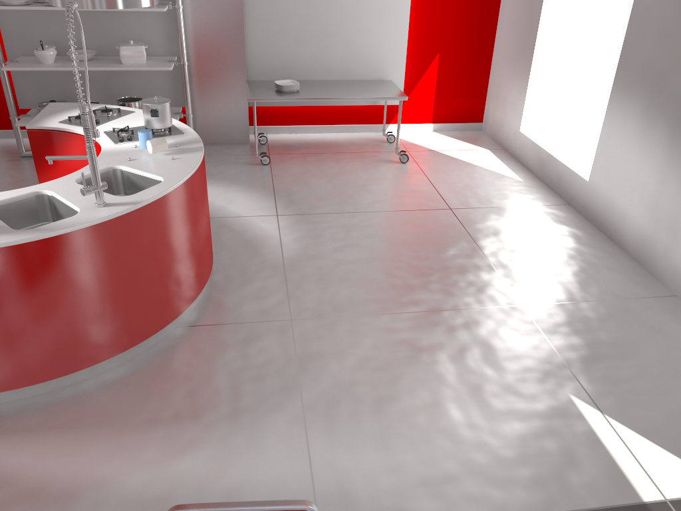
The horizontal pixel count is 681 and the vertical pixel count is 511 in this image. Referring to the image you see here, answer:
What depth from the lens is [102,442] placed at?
2.73 metres

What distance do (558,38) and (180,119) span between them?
4041 mm

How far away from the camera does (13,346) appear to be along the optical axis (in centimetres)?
278

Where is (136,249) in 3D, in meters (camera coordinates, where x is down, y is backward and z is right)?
(-0.03, -3.00, -1.04)

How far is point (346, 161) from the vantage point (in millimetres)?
6087

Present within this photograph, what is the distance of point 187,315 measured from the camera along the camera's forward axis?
362cm

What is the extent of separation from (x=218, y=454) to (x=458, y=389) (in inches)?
50.0

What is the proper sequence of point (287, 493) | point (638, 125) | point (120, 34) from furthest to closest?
point (120, 34)
point (638, 125)
point (287, 493)

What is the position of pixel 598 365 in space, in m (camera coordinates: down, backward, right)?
(0.62, -3.32, 1.45)

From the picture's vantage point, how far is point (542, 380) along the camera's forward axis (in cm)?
319

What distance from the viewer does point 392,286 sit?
13.1 feet

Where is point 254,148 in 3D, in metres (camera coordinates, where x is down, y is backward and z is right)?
(-1.16, -6.36, -0.93)

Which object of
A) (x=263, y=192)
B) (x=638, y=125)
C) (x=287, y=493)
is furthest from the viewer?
(x=263, y=192)

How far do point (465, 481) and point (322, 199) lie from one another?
3.10m

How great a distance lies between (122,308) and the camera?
120 inches

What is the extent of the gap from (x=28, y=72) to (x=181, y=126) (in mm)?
2835

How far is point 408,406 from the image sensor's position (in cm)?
299

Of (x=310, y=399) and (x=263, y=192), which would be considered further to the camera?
(x=263, y=192)

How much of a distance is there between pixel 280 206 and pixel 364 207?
727 millimetres

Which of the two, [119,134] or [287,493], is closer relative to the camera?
[287,493]

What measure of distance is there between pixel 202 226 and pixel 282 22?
3.23 metres

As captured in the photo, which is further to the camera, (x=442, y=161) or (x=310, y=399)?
(x=442, y=161)

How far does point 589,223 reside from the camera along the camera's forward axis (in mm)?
4946
